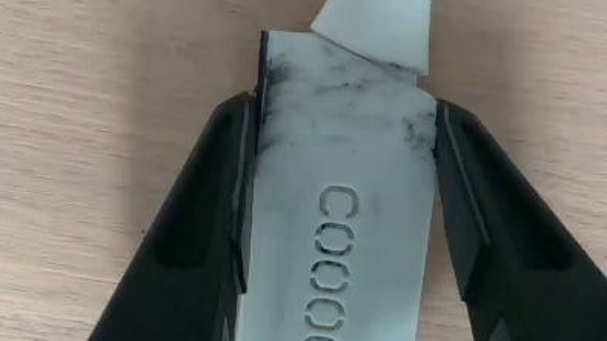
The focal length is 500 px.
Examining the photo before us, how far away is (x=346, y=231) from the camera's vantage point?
11.8cm

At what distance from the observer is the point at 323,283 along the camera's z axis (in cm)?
11.7

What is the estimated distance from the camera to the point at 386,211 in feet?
0.39

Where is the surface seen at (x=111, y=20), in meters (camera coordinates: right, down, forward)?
(-0.047, -0.036, 0.119)

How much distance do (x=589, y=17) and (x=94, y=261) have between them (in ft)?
0.45

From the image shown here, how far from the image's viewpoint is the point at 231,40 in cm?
12.0

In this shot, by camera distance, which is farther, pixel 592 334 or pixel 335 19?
pixel 335 19

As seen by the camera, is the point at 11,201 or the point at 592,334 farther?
the point at 11,201

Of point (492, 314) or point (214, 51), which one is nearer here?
point (492, 314)

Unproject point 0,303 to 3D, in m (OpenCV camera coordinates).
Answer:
(-0.074, 0.032, 0.125)

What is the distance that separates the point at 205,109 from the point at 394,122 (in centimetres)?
4.5

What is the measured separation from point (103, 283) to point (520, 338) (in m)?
0.10

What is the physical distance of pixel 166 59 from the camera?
0.12 meters

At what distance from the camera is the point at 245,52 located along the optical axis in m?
0.12

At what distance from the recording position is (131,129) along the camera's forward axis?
120 millimetres

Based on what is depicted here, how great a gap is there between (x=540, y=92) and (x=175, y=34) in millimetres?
91

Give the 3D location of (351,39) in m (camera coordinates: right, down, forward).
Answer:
(0.011, -0.031, 0.116)

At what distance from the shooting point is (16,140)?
0.12 m

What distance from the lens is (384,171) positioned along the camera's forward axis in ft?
0.39

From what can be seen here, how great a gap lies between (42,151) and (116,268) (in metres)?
0.03
